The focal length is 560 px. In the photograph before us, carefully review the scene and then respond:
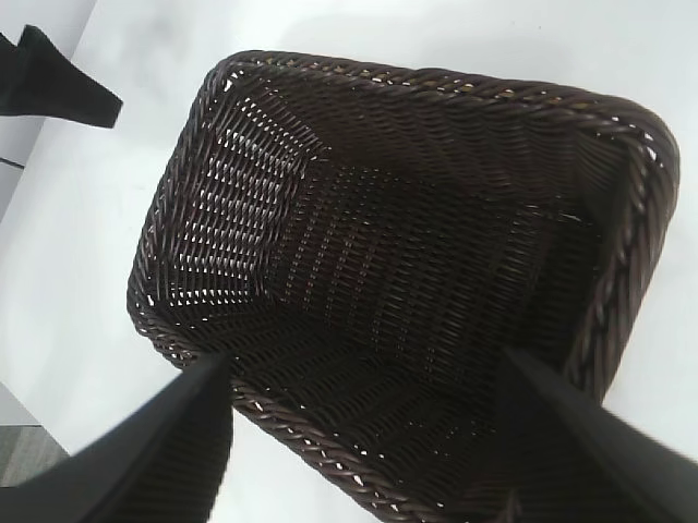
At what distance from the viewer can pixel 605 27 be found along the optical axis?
0.343 meters

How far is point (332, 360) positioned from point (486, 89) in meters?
0.176

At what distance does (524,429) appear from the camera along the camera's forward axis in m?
0.105

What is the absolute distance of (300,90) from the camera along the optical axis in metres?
0.330

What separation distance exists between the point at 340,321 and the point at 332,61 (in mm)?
162

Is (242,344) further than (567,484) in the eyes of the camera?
Yes

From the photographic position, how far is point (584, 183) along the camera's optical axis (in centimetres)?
26.7

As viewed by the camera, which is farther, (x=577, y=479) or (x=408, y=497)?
(x=408, y=497)

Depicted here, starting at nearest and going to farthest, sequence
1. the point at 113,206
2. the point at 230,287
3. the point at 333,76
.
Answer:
the point at 333,76, the point at 230,287, the point at 113,206

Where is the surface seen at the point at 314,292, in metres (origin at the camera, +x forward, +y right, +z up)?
(0.382, -0.026, -0.030)

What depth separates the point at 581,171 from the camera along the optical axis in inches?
10.09

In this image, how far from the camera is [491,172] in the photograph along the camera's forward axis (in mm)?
304

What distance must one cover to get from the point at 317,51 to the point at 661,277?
1.020 feet

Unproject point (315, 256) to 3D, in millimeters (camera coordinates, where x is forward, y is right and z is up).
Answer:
(389, -26, -5)

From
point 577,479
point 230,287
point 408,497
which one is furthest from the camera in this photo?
point 230,287

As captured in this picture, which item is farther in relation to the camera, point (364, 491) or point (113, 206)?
point (113, 206)

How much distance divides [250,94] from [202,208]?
8.1 cm

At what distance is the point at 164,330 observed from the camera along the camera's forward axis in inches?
12.95

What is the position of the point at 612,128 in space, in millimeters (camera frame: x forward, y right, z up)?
(215, 99, 46)

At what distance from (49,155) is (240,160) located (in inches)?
14.49

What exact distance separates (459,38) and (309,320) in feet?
0.734

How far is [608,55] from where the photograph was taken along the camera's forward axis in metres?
0.336

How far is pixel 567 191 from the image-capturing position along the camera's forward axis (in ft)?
0.939
